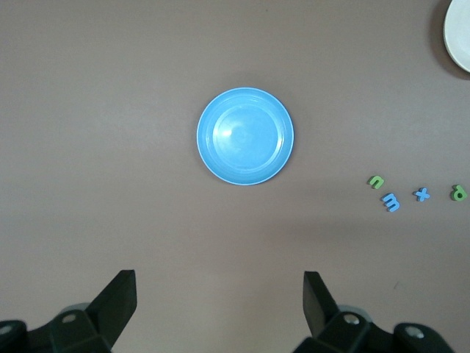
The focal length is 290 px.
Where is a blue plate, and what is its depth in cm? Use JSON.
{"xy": [245, 130], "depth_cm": 60.3}
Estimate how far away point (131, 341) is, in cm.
67.3
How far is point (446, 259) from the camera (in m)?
0.621
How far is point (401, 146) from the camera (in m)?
0.600
